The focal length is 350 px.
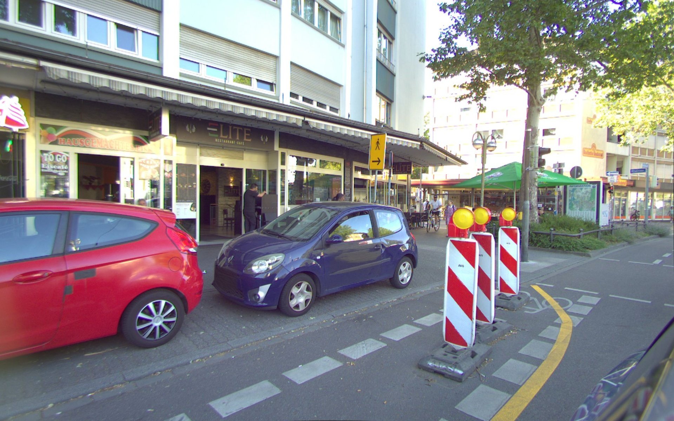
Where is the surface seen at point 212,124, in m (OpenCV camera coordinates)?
(-3.34, -2.21, 9.73)

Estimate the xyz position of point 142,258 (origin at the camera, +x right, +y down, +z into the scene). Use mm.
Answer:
(-1902, 504, 3494)

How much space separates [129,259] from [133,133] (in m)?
6.24

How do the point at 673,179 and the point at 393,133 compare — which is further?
the point at 673,179

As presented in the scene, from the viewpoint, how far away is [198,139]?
948 cm

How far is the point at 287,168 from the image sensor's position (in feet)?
37.5

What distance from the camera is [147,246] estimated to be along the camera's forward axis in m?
3.54

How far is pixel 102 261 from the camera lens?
10.6 feet

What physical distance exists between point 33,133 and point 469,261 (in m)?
10.2

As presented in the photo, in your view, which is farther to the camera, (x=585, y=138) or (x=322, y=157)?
(x=585, y=138)

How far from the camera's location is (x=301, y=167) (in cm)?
1198

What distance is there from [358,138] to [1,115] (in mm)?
9500

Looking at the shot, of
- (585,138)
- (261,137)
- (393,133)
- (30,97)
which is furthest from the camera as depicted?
(585,138)

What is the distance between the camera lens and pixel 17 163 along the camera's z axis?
7086 millimetres

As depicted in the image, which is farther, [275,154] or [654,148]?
[654,148]

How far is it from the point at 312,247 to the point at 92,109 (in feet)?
21.7

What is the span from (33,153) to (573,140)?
114 ft

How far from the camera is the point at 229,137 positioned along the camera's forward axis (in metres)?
10.0

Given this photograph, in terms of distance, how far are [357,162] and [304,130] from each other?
415 centimetres

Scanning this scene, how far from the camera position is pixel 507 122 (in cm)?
3183

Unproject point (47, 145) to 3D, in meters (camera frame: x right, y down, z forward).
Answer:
(-6.05, -1.24, 7.41)

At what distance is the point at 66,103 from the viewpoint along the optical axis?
7.57m

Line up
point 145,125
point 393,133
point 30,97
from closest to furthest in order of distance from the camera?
point 30,97
point 145,125
point 393,133
